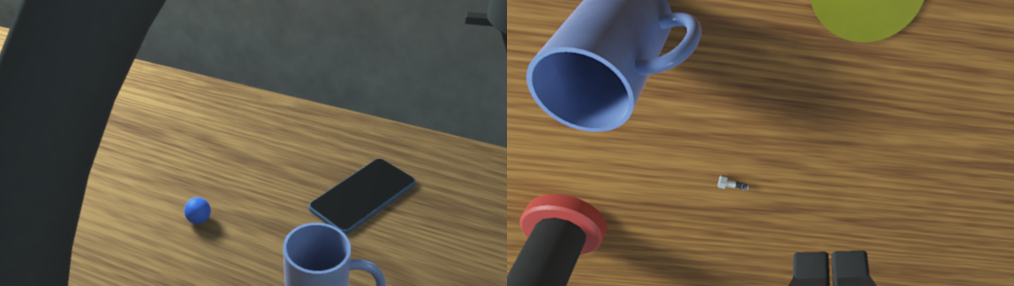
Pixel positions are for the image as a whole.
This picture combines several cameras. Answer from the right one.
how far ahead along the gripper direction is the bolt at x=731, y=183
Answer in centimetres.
27.9
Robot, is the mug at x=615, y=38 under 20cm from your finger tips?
No.
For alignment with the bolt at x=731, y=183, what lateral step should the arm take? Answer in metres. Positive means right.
-0.089
